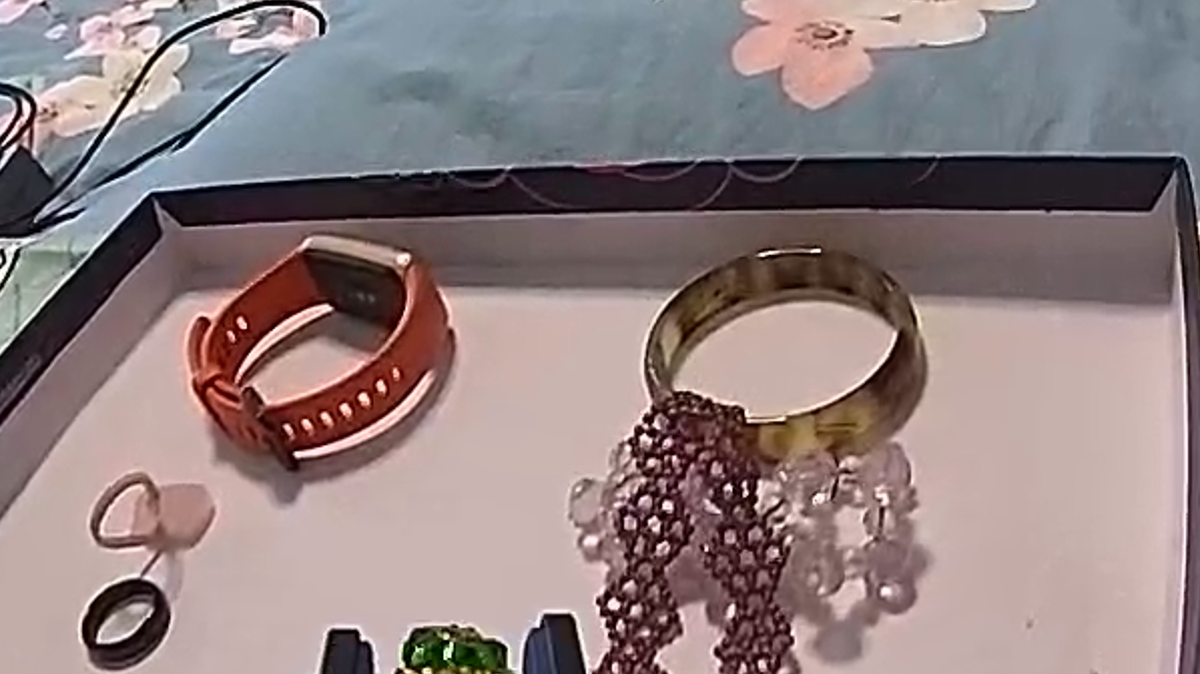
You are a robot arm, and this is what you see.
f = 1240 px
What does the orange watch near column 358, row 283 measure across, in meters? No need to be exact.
0.06 meters
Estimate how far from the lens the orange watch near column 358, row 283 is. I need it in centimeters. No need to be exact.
I'd say 32 centimeters.
